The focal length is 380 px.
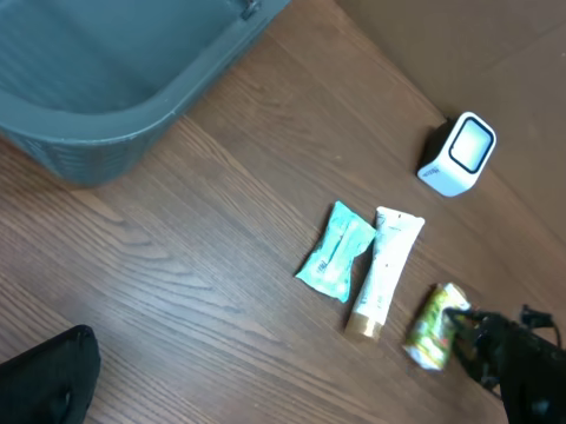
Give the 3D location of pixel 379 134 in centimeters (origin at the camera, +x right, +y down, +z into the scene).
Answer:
(16.6, -13.3, 65.5)

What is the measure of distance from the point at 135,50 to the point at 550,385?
1.836ft

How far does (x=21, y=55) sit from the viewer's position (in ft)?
1.475

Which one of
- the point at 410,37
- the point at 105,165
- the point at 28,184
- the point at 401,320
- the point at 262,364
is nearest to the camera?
the point at 105,165

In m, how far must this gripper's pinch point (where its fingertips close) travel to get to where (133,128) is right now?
0.242

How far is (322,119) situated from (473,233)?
14.22 inches

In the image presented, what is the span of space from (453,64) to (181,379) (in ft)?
2.136

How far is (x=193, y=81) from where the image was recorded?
1.039 ft

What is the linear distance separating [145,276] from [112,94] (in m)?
0.230

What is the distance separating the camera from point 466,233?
2.283 ft

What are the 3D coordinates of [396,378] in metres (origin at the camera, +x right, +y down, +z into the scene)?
(0.172, 0.252, 0.569)

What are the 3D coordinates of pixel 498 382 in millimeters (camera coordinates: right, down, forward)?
(47, 37, 82)

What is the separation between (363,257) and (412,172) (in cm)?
19.5

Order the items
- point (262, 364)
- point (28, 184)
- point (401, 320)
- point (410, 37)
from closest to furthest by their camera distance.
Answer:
point (28, 184) → point (262, 364) → point (401, 320) → point (410, 37)

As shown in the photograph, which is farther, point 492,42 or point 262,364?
point 492,42

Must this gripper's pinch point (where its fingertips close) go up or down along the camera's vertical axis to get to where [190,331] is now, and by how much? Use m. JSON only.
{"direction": "down", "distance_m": 0.111}

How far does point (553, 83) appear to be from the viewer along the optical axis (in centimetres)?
58.6

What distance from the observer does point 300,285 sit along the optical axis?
0.534m

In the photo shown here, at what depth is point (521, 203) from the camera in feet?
2.572

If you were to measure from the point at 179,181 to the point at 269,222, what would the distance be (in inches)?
5.16

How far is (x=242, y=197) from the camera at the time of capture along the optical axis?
526 mm

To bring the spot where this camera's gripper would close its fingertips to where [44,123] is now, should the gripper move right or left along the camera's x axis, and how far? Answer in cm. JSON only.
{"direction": "left", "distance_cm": 16.4}

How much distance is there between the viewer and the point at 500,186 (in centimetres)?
76.7

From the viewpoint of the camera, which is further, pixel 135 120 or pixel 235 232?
pixel 235 232

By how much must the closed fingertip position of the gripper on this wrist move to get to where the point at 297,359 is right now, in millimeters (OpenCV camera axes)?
(18, 164, 416)

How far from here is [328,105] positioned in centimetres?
62.1

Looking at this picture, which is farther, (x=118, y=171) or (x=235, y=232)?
(x=235, y=232)
